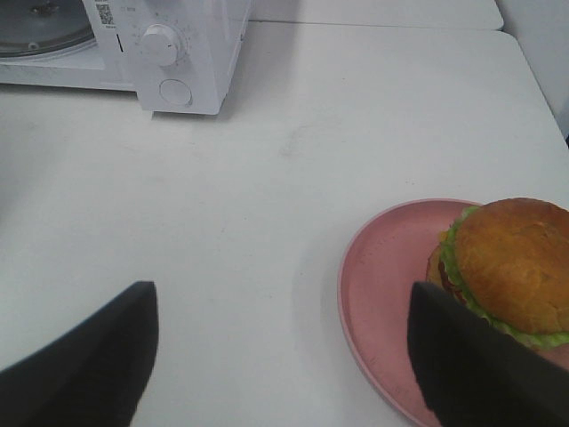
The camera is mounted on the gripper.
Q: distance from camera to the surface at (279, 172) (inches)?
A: 18.7 in.
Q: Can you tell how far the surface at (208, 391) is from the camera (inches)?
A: 12.8 in.
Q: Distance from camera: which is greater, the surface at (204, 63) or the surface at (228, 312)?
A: The surface at (204, 63).
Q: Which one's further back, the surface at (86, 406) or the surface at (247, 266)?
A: The surface at (247, 266).
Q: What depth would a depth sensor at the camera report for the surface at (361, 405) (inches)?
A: 12.6 in.
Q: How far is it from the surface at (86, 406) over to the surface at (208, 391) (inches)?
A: 10.7 in.
